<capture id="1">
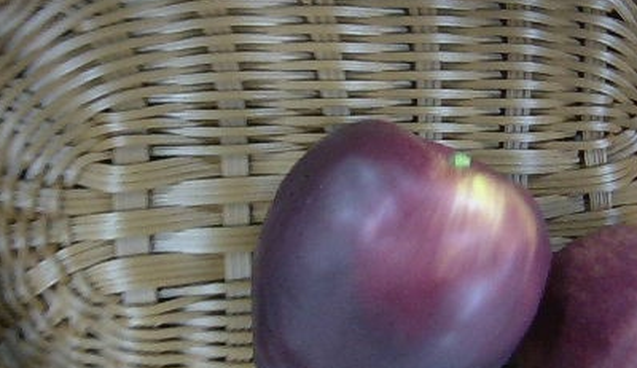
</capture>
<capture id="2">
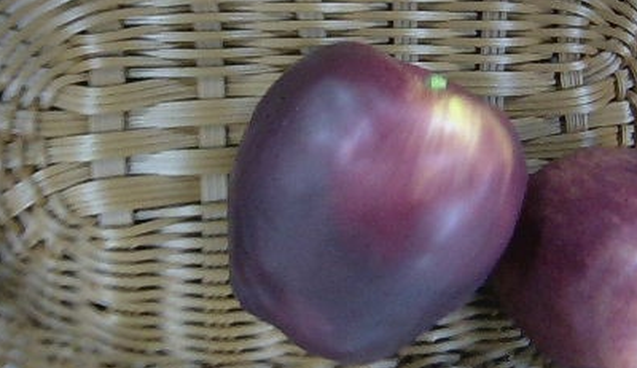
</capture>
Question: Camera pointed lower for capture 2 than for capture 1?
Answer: Yes.

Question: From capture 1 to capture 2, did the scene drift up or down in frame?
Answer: Up.

